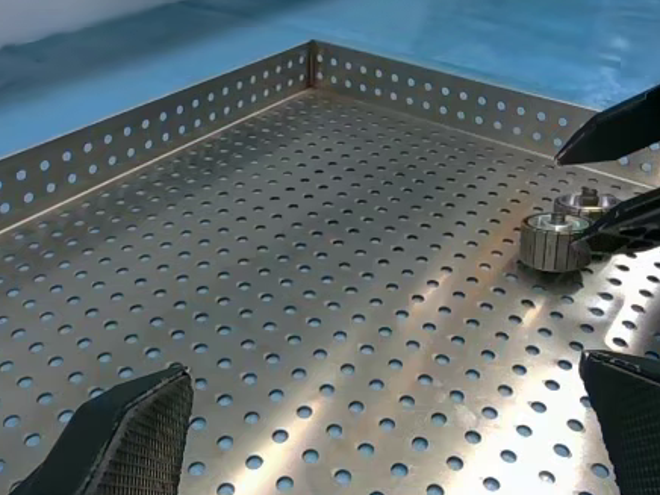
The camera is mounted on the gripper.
Prompt: What's the 3D distance the spot at 439,77 to the spot at 255,135? Reply in plain English.
Response: Taking depth into account, the spot at 439,77 and the spot at 255,135 are 0.143 m apart.

Prompt: Give the depth of the spot at 321,462 relative to the camera. Reply in plain English.
Response: By my estimate, the spot at 321,462 is 0.224 m from the camera.

Prompt: Would you say the spot at 315,147 sits under 0.2 m away from the camera? Write 1 for yes and 0 for no.
Response: 0

Prompt: Is the spot at 544,124 nearer to the camera than the spot at 53,380, or the other way round? Reply in plain English.
Response: In this photo, of the spot at 53,380 and the spot at 544,124, the one closer to the camera is the spot at 53,380.

Prompt: Order the spot at 560,205 and the spot at 439,77 by distance to the camera: which is closest? Reply in plain English.
Response: Between the spot at 560,205 and the spot at 439,77, the lens is nearest to the spot at 560,205.

Prompt: Find the distance between the spot at 255,135 and the camera. Reply in plain English.
Response: The spot at 255,135 appears at a camera distance of 0.458 m.

